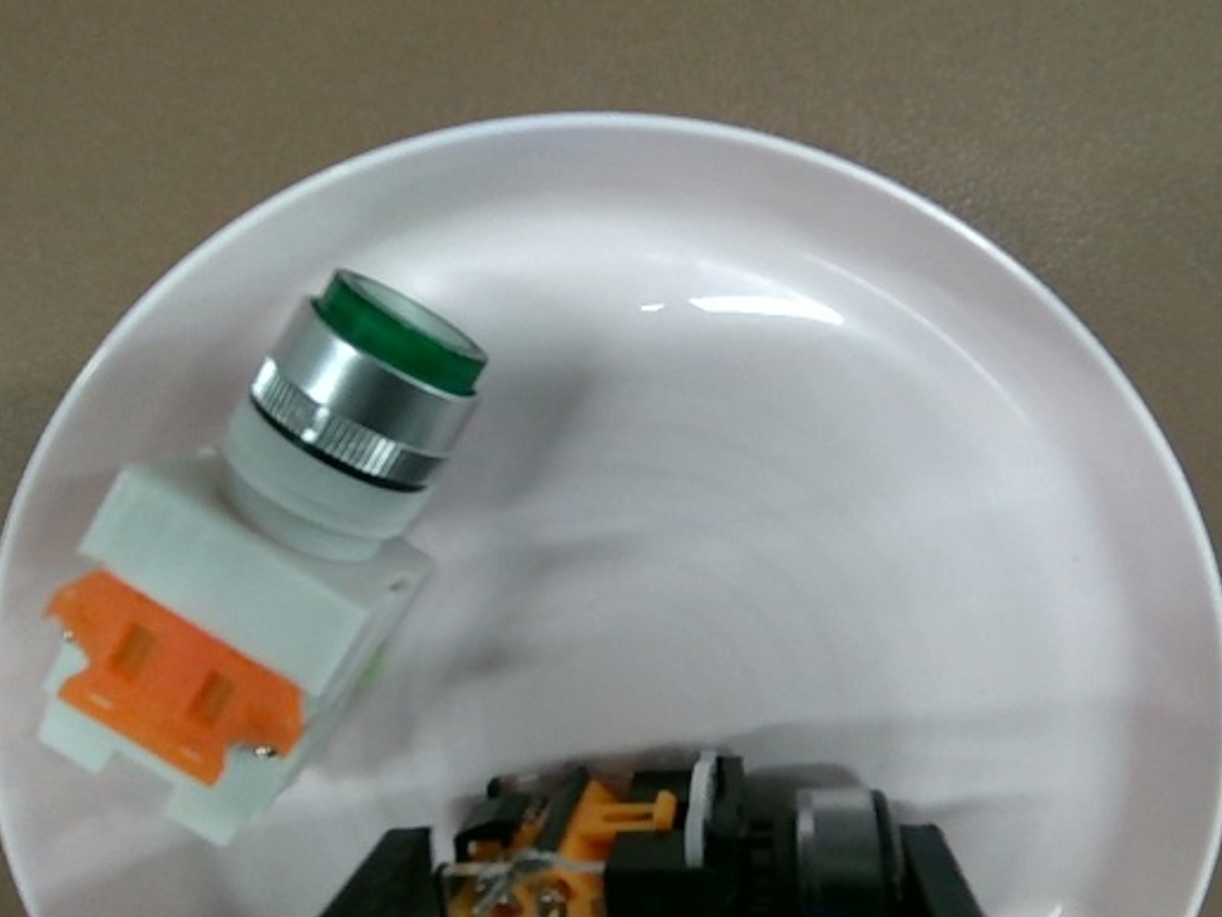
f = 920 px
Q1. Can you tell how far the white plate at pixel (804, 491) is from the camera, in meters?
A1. The camera is 0.142 m from the white plate at pixel (804, 491).

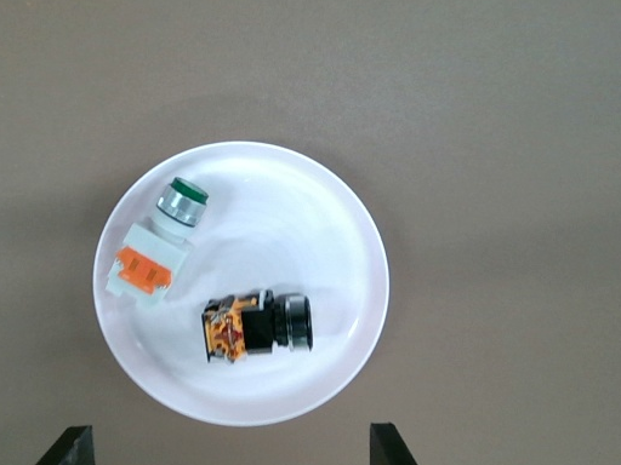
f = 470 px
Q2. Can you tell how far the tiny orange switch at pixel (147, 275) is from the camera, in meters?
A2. The camera is 0.278 m from the tiny orange switch at pixel (147, 275).

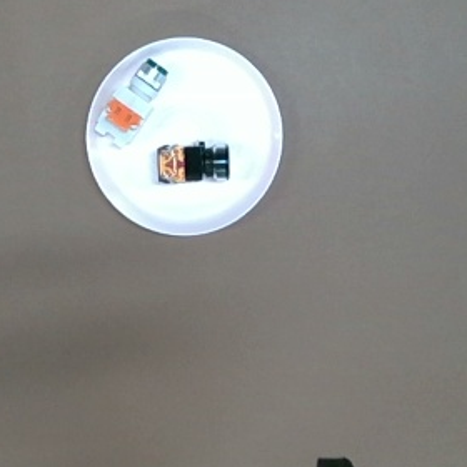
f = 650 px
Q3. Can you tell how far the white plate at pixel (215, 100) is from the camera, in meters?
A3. The camera is 0.612 m from the white plate at pixel (215, 100).

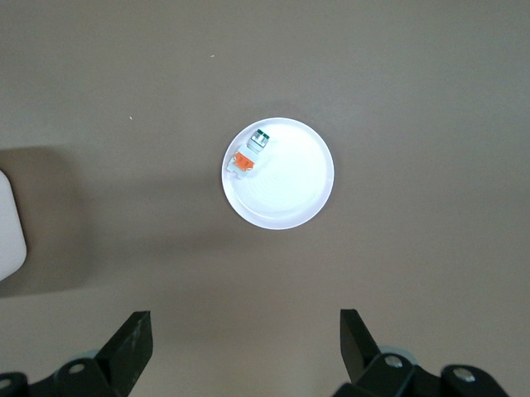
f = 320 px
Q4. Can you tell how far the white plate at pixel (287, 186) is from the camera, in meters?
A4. The camera is 0.542 m from the white plate at pixel (287, 186).

